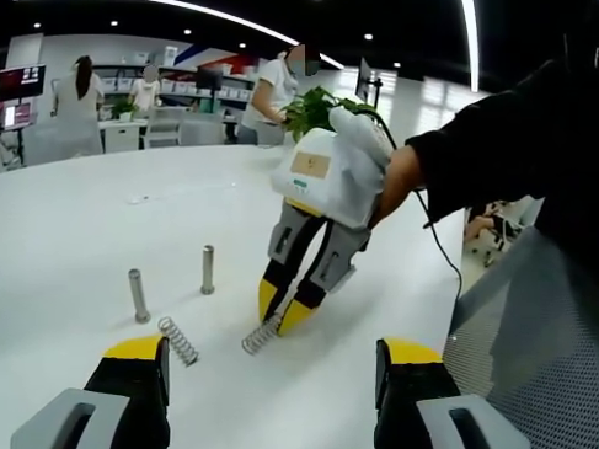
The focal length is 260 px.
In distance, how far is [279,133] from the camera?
1.615m

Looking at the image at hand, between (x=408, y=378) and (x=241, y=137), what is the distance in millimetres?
1762

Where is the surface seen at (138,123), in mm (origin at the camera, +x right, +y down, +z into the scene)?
(-1822, -1163, 2400)

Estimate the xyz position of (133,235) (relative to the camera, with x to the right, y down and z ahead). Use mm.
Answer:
(-260, 18, 350)

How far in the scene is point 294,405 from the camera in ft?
0.572

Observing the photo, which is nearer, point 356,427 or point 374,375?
point 356,427

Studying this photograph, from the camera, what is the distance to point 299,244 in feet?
0.786

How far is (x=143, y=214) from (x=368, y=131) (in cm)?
43.1

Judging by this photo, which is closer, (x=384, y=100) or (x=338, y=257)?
(x=338, y=257)

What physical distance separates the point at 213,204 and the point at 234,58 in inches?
249.94

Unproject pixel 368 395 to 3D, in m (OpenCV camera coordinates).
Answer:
(0.065, 0.152, 0.191)

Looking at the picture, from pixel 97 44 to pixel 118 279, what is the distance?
577.2 cm

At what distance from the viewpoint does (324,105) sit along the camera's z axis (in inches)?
32.82

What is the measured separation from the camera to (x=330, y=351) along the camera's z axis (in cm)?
23.7

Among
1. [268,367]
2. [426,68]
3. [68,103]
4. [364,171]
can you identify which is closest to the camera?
[364,171]

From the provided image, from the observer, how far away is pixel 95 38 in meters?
2.853

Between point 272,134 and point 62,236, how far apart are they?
146.3 cm

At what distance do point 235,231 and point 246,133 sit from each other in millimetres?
1370

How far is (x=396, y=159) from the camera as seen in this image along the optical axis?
9.24 inches

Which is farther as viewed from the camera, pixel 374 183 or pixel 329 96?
pixel 329 96

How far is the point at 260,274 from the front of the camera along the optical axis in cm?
33.6

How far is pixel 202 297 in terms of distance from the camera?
10.66 inches

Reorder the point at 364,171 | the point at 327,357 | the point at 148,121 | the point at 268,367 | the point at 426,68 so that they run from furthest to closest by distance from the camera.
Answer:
the point at 426,68, the point at 148,121, the point at 327,357, the point at 268,367, the point at 364,171
